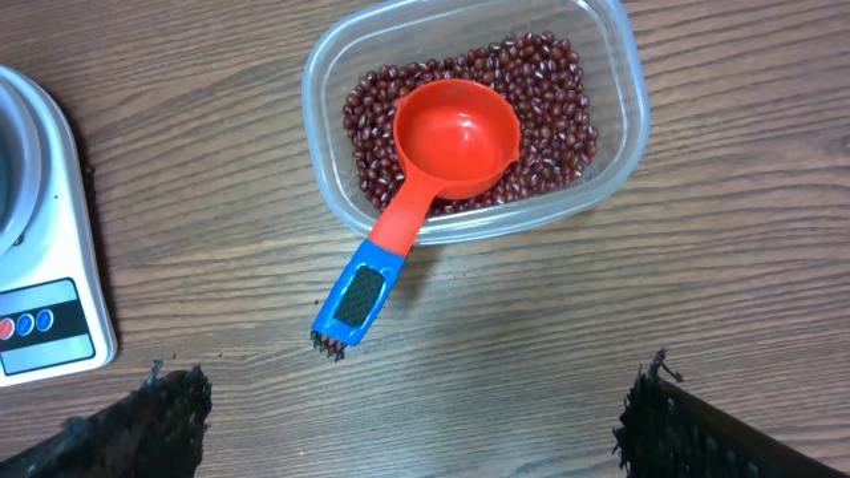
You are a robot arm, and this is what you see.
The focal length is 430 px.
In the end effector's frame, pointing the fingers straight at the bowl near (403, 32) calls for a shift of 0.010 meters to the left and 0.075 meters up.
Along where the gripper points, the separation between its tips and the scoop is 0.173 meters.
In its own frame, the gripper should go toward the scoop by 0.018 meters to the right and 0.028 meters up.
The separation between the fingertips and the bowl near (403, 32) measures 0.187 meters.
